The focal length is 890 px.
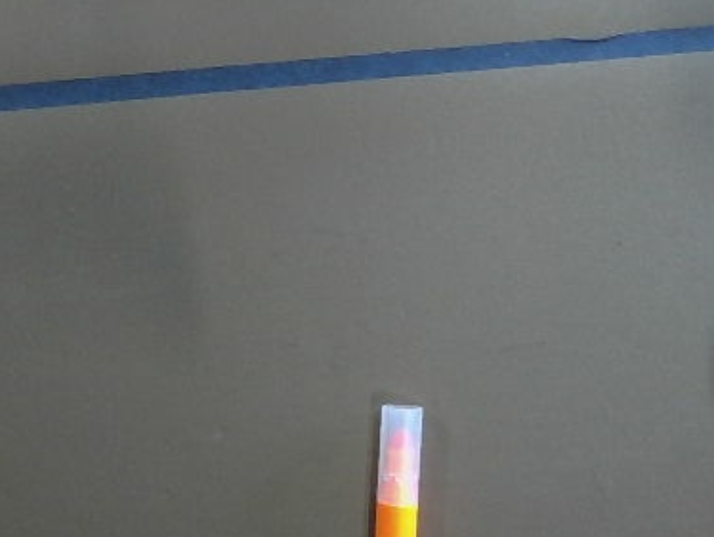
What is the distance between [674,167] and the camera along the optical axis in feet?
1.15

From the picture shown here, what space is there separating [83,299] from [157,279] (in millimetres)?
29

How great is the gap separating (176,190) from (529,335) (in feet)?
0.48

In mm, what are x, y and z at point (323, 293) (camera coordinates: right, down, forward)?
(-13, 10, 343)

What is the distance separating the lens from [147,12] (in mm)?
348

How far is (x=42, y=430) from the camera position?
33.7 centimetres

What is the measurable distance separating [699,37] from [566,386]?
0.490ft

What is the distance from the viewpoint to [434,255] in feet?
1.13

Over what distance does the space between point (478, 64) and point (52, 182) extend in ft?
0.56

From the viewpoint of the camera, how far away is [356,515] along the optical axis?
338mm

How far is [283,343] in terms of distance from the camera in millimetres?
341

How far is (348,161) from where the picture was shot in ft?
1.14

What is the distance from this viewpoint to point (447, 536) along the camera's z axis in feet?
1.11

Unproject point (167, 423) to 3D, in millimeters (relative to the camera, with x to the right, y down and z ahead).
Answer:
(-72, 59, 338)

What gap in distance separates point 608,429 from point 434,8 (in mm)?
178

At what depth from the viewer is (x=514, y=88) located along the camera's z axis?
349 millimetres

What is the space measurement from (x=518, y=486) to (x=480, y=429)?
1.03 inches

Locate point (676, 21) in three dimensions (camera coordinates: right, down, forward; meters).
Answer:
(0.128, -0.098, 0.353)
